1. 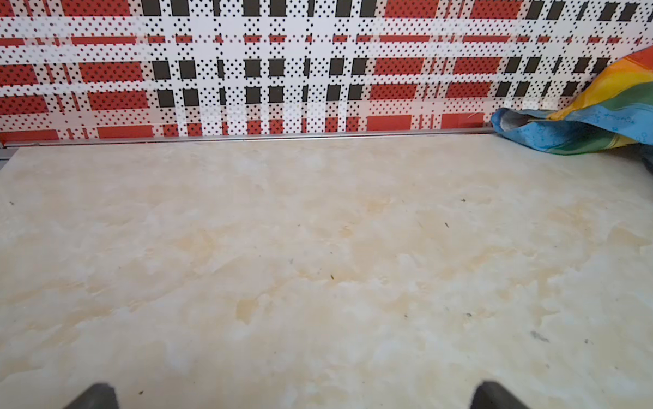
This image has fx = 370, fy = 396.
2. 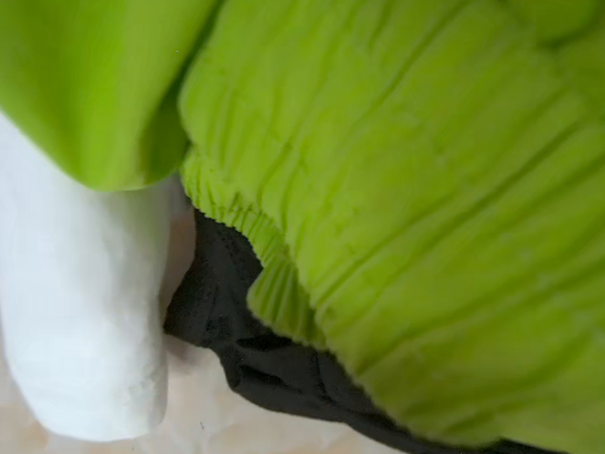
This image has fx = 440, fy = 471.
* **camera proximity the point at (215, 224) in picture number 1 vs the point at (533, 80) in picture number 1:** point at (215, 224) in picture number 1
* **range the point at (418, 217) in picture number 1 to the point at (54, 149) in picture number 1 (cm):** 40.2
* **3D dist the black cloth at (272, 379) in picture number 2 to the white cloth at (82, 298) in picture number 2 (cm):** 7.3
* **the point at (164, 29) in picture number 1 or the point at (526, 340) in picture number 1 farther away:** point at (164, 29) in picture number 1
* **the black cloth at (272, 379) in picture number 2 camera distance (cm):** 16.3
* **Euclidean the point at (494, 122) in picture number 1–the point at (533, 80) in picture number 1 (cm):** 12.0
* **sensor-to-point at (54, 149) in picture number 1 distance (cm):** 38.6
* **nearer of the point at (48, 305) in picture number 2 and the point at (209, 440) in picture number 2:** point at (48, 305) in picture number 2
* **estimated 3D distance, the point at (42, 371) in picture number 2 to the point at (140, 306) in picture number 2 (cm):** 3.9
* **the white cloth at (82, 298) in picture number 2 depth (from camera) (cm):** 13.0
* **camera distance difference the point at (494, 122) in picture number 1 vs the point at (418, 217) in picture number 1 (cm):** 14.6
